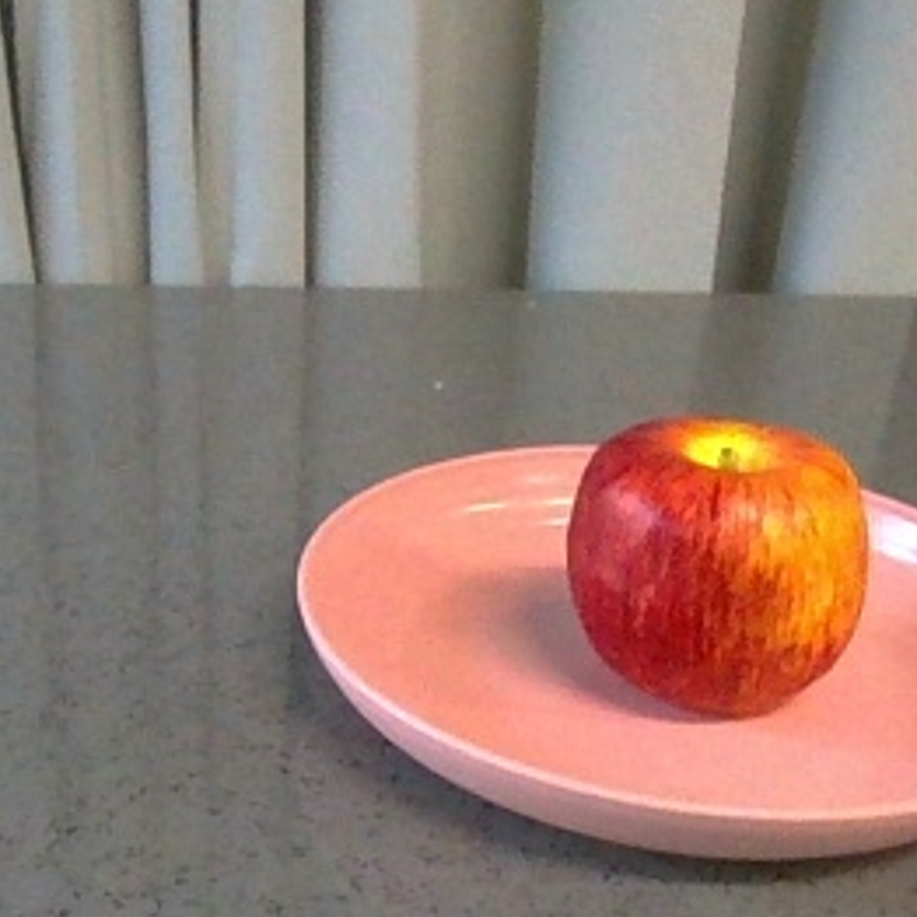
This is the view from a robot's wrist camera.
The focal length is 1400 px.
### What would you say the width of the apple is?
~68 mm

